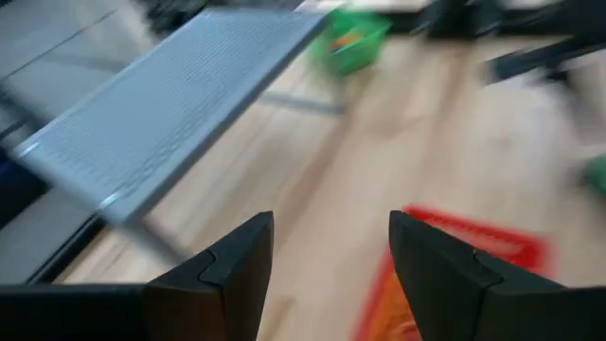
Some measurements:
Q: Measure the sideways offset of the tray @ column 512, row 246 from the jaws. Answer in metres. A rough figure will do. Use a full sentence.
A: The lateral move that lines the hand up with the tray @ column 512, row 246 is 0.16 metres to the right.
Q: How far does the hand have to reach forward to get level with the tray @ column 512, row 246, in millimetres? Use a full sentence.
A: The forward offset of the tray @ column 512, row 246 from the gripper's fingertips along the gripper's axis is 118 millimetres.
